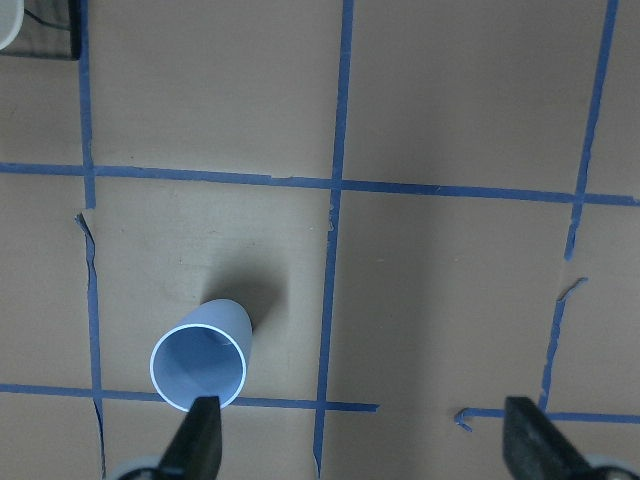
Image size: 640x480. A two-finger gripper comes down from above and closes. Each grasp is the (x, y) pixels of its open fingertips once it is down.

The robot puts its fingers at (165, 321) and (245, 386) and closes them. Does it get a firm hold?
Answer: Yes

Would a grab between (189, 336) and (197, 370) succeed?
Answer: No

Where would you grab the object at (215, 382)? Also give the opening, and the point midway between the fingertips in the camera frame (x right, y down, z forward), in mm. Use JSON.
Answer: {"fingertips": [[159, 330], [252, 376]], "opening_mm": 90, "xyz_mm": [-101, 98, 405]}

